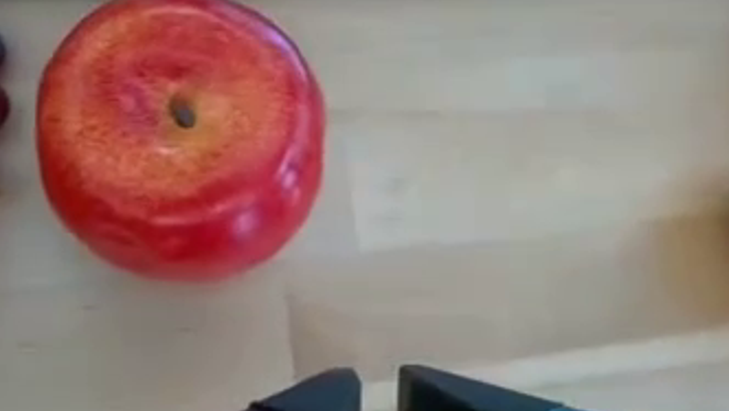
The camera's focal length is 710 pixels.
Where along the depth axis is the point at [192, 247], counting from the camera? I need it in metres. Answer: 0.177
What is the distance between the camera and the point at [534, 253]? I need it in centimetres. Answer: 27.8
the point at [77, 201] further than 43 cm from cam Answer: Nope
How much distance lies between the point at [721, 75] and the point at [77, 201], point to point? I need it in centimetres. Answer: 26.9
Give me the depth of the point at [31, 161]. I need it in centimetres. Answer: 22.8
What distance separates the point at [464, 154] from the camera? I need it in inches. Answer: 10.9
